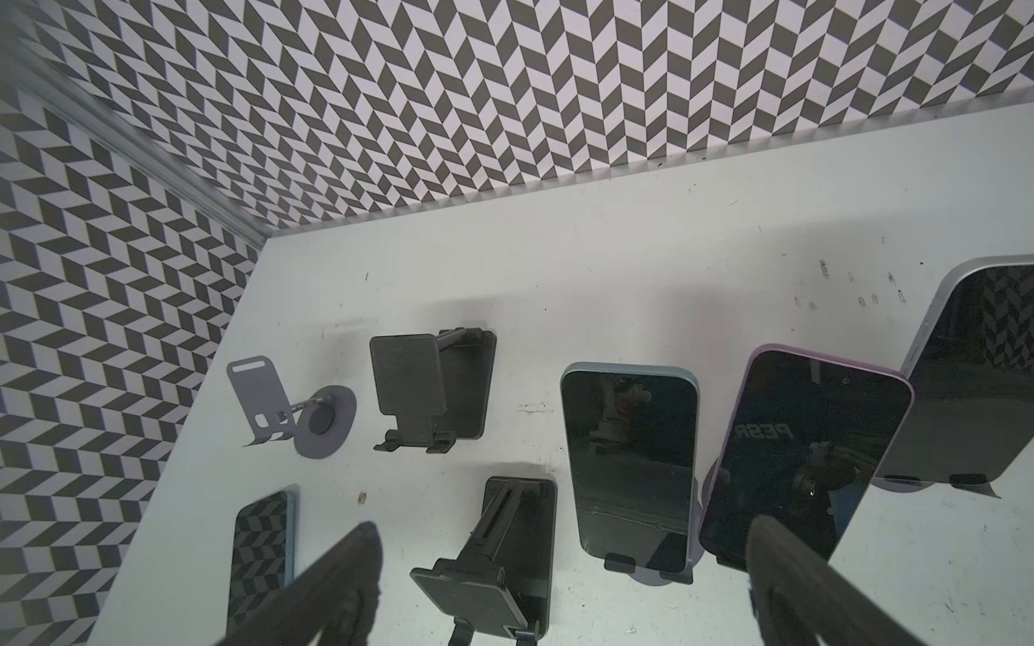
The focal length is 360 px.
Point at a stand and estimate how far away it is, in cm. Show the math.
Position in the image: (432, 373)
Endpoints: (432, 335), (437, 452)
Size in pixels = √((437 − 432)² + (452 − 335)²) = 117 px
Actual size ≈ 9.7 cm
Distance = focal length × actual size / size in pixels = 360 × 9.7 / 117 = 29.8 cm
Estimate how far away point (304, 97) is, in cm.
41.8
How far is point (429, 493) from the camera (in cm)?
36.6
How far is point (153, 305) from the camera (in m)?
0.531
